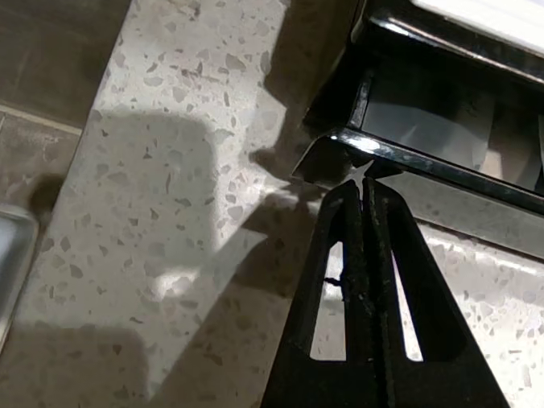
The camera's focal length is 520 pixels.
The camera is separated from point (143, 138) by 15.6 cm.
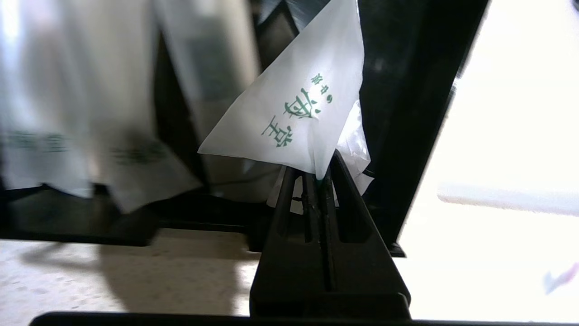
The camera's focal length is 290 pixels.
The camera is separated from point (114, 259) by 18.1 cm.
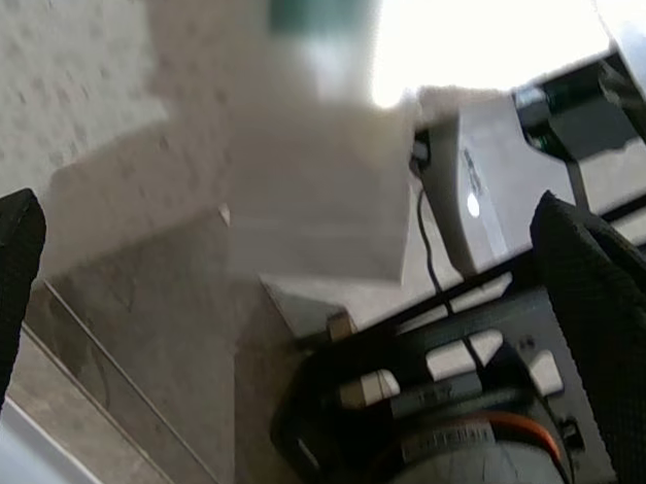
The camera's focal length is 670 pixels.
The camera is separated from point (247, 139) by 14.9 cm.
